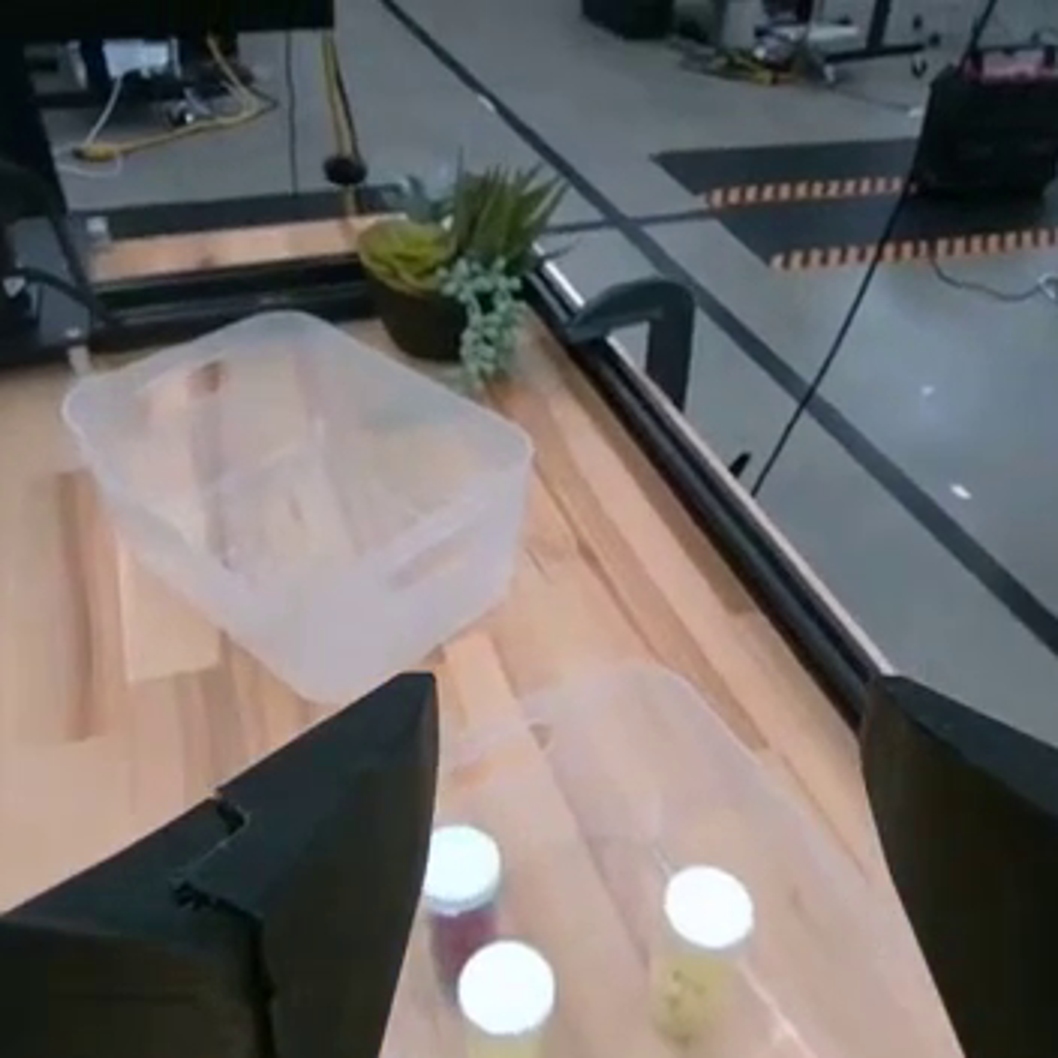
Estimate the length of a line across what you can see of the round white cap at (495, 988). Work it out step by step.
Physical size ≈ 2.7 cm
Edge pixels: (458, 988), (554, 988)
Size in the image = 554 - 458 = 96 px
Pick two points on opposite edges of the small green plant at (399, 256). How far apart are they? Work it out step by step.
Physical size ≈ 5.8 cm
Edge pixels: (362, 256), (452, 256)
Size in the image = 452 - 362 = 90 px
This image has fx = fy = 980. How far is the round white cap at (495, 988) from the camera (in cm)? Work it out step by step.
Distance = focal length * physical size / size in the image = 980 * 2.7 / 96 = 27.6 cm
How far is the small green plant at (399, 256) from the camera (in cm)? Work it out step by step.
Distance = focal length * physical size / size in the image = 980 * 5.8 / 90 = 63.2 cm
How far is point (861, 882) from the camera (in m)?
0.374
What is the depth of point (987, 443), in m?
2.164
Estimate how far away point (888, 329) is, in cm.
255.2
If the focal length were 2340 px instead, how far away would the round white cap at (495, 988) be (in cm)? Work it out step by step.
Distance = focal length * physical size / size in the image = 2340 * 2.7 / 96 = 65.8 cm
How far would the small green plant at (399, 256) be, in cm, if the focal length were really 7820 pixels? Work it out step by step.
Distance = focal length * physical size / size in the image = 7820 * 5.8 / 90 = 504.0 cm
